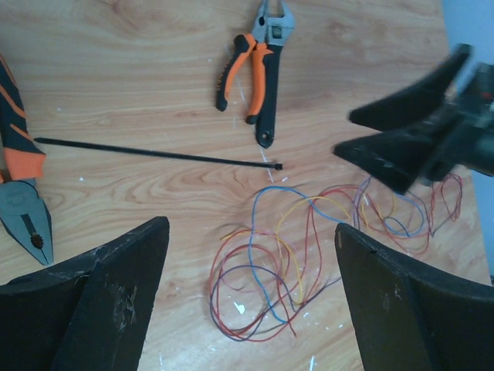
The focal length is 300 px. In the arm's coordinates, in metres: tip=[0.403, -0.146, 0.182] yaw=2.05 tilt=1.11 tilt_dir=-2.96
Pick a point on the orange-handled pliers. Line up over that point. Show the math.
Orange-handled pliers: pixel (251, 42)
Going straight down, the gripper lands at: (164, 228)
Error right in the image ≈ 0.076 m
Error up in the image ≈ 0.209 m
Image right, in the arm's axes = (cos(yaw), sin(yaw)) = (cos(2.05), sin(2.05)) = (-0.461, 0.887)
Image up, in the arm's axes = (-sin(yaw), cos(yaw)) = (-0.887, -0.461)
Move = error right · image right + error up · image up = 0.076 · (-0.461, 0.887) + 0.209 · (-0.887, -0.461) = (-0.220, -0.029) m
Target = tip + move = (0.403, -0.146) + (-0.220, -0.029) = (0.183, -0.175) m
Distance to move = √((-0.220)² + (-0.029)²) = 0.222 m
Already lined up (within 0.02 m)? 0.222 ≥ 0.02, so no
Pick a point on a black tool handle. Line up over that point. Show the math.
Black tool handle: pixel (265, 125)
Going straight down, the gripper lands at: (164, 228)
Error right in the image ≈ 0.108 m
Error up in the image ≈ 0.124 m
Image right, in the arm's axes = (cos(yaw), sin(yaw)) = (cos(2.05), sin(2.05)) = (-0.461, 0.887)
Image up, in the arm's axes = (-sin(yaw), cos(yaw)) = (-0.887, -0.461)
Move = error right · image right + error up · image up = 0.108 · (-0.461, 0.887) + 0.124 · (-0.887, -0.461) = (-0.160, 0.039) m
Target = tip + move = (0.403, -0.146) + (-0.160, 0.039) = (0.243, -0.107) m
Distance to move = √((-0.160)² + 0.039²) = 0.165 m
Already lined up (within 0.02 m)? 0.165 ≥ 0.02, so no
